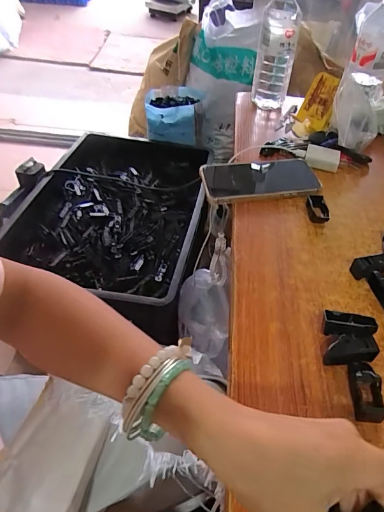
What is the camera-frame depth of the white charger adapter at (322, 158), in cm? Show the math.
Edges: (305, 154), (339, 162)
Physical span across the view ≈ 5.6 cm
Span in pixels = √((339 − 305)² + (162 − 154)²) = 35 px
Focal length ≈ 360 px
Distance from the camera = focal length × physical span / span in pixels = 360 × 5.6 / 35 = 57.6 cm
